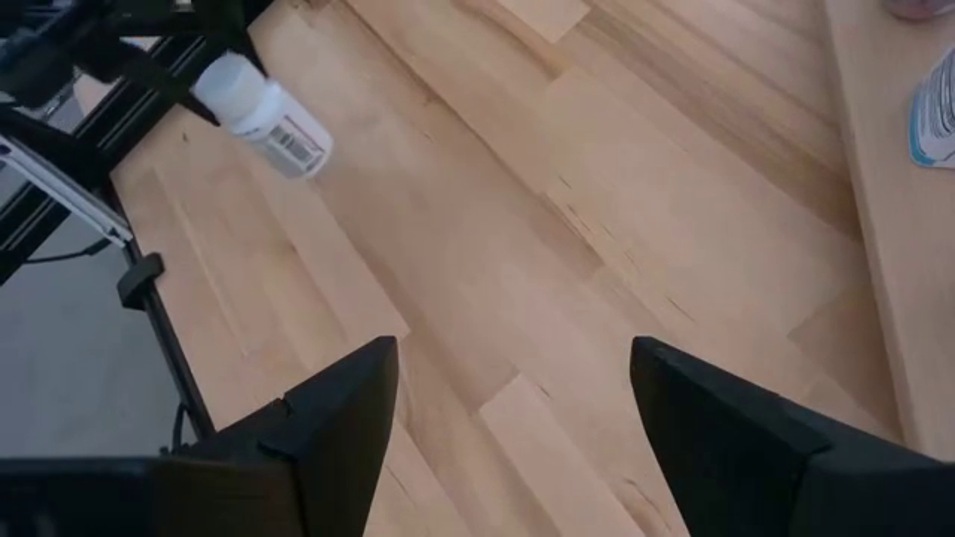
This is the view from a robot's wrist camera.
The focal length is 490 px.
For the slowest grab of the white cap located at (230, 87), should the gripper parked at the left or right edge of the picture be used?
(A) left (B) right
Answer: (B)
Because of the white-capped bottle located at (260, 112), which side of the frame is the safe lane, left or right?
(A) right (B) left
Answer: (A)
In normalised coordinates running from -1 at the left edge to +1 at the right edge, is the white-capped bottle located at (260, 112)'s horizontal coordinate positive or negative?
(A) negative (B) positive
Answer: (A)
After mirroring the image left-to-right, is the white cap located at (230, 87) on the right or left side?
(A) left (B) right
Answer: (B)
